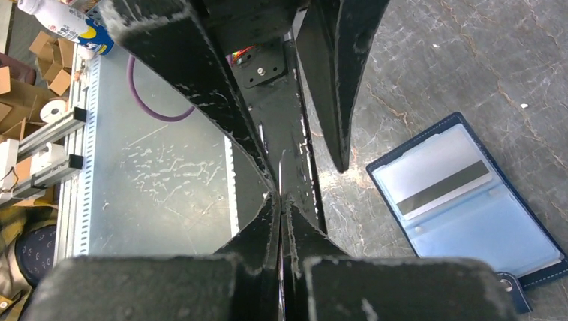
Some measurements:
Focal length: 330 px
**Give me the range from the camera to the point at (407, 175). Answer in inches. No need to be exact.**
12

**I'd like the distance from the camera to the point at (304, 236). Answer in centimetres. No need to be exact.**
9

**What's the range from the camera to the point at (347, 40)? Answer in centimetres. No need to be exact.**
12

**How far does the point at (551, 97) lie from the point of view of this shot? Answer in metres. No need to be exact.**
0.28

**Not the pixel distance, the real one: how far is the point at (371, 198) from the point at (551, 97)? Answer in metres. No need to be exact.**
0.18

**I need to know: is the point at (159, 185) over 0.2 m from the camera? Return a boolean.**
true

